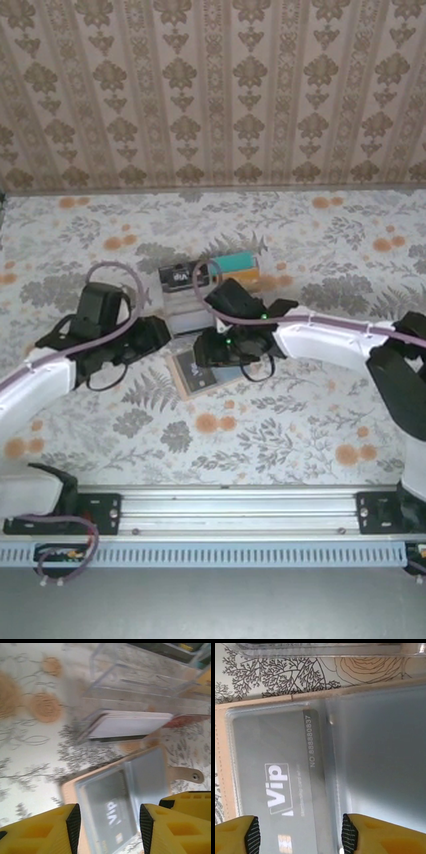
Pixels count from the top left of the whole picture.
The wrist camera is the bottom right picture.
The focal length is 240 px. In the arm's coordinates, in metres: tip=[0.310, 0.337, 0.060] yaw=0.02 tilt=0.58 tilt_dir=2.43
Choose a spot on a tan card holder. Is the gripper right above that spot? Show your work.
Tan card holder: pixel (219, 765)
Spot straight below the gripper: (329, 798)
Error right in the image ≈ -0.078 m
Error up in the image ≈ 0.012 m
Image right, in the arm's axes = (cos(yaw), sin(yaw)) = (cos(0.02), sin(0.02)) = (1.000, 0.020)
Image up, in the arm's axes = (-sin(yaw), cos(yaw)) = (-0.020, 1.000)
Move = error right × image right + error up × image up = -0.078 × (1.000, 0.020) + 0.012 × (-0.020, 1.000) = (-0.078, 0.010) m
Goal = tip + move = (0.310, 0.337) + (-0.078, 0.010) = (0.232, 0.347) m
Distance to move = √((-0.078)² + 0.010²) = 0.079 m
Lined up (within 0.02 m)? 0.079 ≥ 0.02, so no
